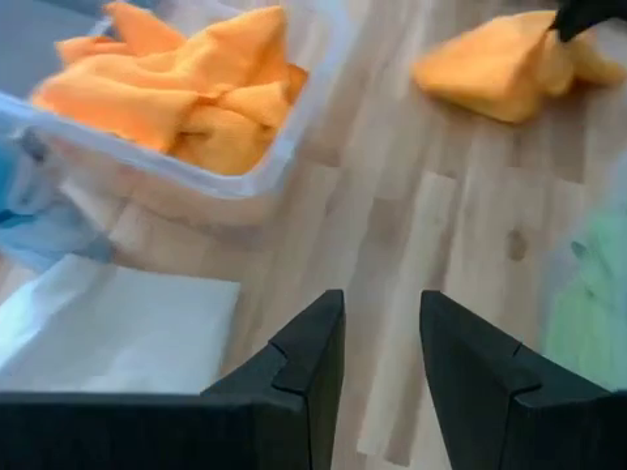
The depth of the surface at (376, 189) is 17 in.
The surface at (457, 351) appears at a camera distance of 3 in.
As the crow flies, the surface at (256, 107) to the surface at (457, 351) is 11 in.
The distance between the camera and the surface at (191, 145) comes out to 13 in.
